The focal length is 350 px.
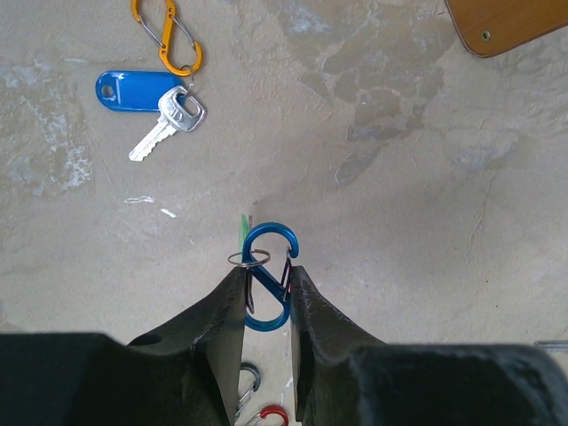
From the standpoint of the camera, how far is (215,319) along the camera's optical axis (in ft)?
0.29

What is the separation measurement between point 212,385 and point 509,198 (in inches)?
9.00

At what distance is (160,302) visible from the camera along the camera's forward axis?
22.1 cm

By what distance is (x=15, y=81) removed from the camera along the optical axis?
19.3 cm

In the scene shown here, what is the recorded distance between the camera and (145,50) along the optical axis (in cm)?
19.4

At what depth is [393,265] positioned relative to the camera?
227mm

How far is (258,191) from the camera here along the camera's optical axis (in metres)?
0.21

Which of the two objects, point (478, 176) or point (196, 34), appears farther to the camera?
point (478, 176)

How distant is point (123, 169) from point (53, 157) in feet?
0.13

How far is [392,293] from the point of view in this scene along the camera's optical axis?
231 millimetres

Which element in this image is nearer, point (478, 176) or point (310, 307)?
point (310, 307)

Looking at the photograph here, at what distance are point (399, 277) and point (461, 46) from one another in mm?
148

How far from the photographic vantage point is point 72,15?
0.620 ft

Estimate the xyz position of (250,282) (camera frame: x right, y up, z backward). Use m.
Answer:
(-0.016, -0.028, -0.144)

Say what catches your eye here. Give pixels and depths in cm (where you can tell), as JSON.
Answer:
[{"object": "small silver ring", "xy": [248, 258]}, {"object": "orange clip", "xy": [166, 35], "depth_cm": 19.0}, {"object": "silver key", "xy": [169, 124], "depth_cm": 20.1}, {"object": "green tag", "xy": [245, 229]}, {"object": "blue S-shaped clip", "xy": [271, 244], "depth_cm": 21.9}]

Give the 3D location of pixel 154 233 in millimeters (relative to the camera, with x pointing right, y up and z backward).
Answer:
(-83, -11, -213)

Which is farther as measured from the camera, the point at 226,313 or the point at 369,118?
the point at 369,118

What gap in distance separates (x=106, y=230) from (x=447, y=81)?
8.98 inches
